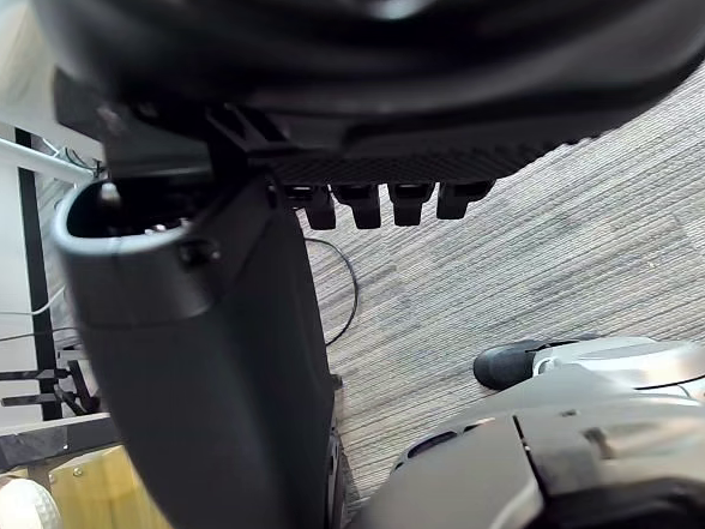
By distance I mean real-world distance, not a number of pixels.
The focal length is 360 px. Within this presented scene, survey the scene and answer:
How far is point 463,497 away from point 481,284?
1.771ft

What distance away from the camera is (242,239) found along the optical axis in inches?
2.08

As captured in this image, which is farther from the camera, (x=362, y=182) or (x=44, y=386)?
(x=44, y=386)

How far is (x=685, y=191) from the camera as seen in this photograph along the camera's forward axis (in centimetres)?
46.3

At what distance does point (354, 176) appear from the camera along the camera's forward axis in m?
0.067

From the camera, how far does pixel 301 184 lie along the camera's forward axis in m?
0.072

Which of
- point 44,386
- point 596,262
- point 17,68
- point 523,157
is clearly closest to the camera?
point 523,157

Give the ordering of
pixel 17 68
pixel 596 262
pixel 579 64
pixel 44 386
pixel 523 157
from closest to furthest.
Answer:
pixel 579 64
pixel 523 157
pixel 596 262
pixel 17 68
pixel 44 386

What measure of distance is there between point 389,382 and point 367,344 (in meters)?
0.075

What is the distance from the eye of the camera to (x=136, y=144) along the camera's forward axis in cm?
5.2

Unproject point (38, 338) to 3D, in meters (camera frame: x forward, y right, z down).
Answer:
(1.085, -0.918, 0.219)

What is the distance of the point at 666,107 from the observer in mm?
490

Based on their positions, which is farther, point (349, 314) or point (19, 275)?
point (19, 275)

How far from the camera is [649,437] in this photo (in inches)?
2.50

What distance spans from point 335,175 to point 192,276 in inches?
1.28

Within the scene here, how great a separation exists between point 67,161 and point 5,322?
0.493m

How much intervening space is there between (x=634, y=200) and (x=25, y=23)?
994 mm

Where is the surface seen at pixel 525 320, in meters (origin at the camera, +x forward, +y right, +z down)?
(0.528, 0.260, 0.085)

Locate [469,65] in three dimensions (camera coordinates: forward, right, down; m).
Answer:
(0.042, 0.013, -0.023)

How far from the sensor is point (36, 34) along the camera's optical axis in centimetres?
63.0

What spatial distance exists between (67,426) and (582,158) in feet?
2.258

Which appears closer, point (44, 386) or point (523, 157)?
point (523, 157)

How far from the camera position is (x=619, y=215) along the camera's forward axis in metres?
0.494
